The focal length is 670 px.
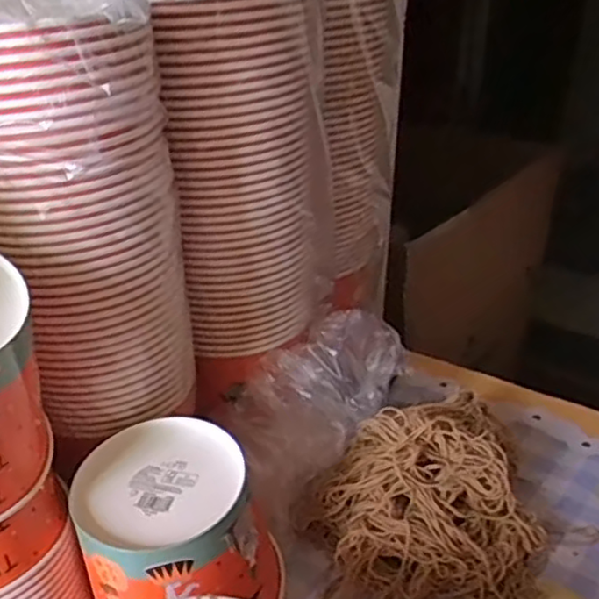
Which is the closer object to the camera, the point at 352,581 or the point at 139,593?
the point at 139,593

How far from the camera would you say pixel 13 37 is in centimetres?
39.5

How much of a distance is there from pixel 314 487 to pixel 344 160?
33.7 cm

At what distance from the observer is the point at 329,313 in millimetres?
686

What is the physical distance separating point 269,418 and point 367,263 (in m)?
0.257

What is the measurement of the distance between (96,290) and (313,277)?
24.8 centimetres

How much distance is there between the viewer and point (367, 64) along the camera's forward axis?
27.03 inches

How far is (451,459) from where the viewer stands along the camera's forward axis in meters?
0.589

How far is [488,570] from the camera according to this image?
548 millimetres

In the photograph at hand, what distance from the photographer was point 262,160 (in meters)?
0.578

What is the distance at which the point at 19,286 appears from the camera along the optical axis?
15.85 inches

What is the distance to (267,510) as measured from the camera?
589 mm

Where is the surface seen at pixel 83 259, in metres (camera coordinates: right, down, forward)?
(-0.152, -0.028, 0.465)

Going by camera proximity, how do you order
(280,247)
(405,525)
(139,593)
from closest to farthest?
(139,593), (405,525), (280,247)

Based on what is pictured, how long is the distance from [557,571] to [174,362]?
36.8cm

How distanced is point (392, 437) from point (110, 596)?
11.36 inches

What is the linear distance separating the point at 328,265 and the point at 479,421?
0.703 feet

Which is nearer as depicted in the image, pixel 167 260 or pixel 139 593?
pixel 139 593

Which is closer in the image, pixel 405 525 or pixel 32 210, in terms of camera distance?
pixel 32 210

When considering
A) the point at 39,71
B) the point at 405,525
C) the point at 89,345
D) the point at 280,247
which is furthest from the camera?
the point at 280,247

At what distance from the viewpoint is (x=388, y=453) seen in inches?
23.35

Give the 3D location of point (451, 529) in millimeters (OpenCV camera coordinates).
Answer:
(124, 190, 552)

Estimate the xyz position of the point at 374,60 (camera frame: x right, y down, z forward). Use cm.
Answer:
(6.9, -23.0, 71.0)
